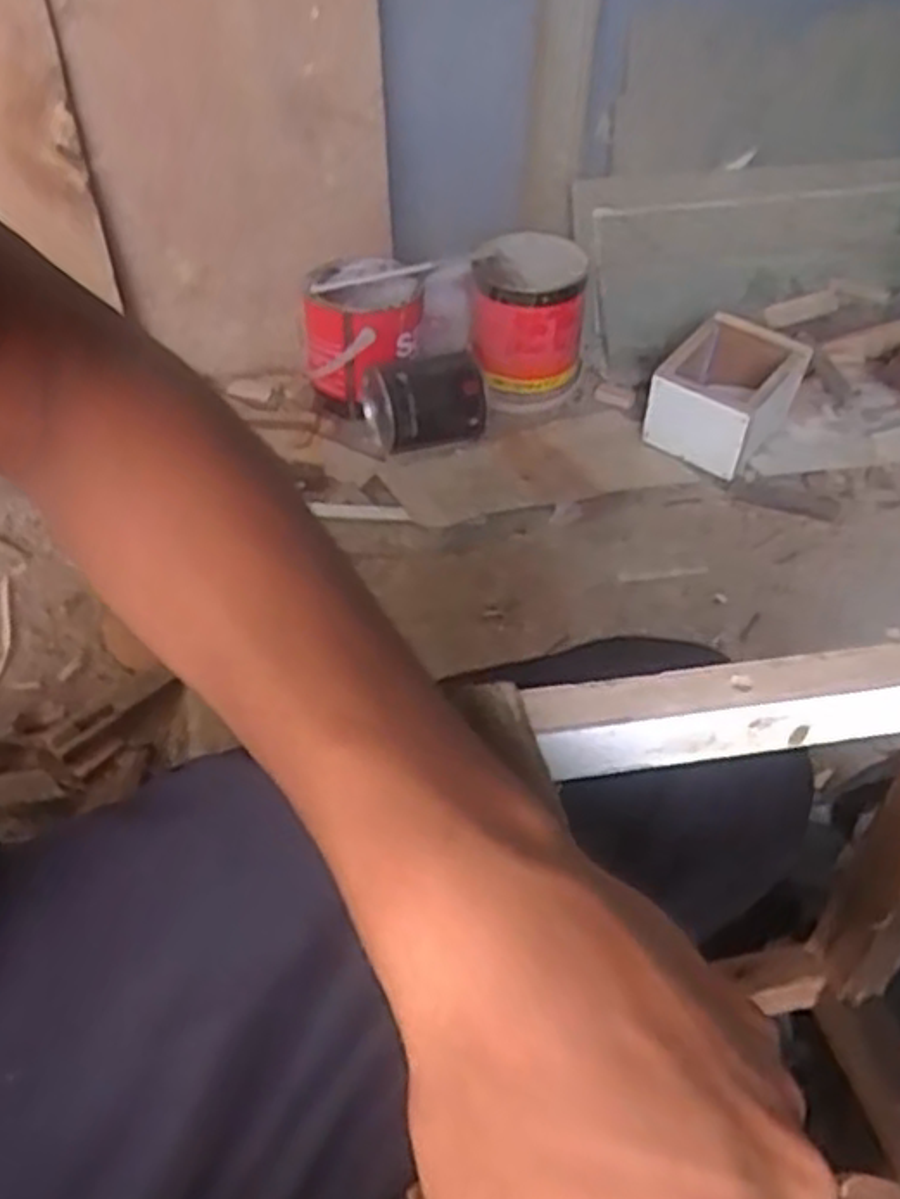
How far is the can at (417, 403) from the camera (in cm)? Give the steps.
Opposite edges: (362, 413), (485, 391)
Actual size ≈ 15.2 cm
Size in pixels = √((485 - 362)² + (413 - 391)²) = 125 px
Focal length ≈ 1020 px
Distance from the camera = focal length · actual size / size in pixels = 1020 · 15.2 / 125 = 124.0 cm
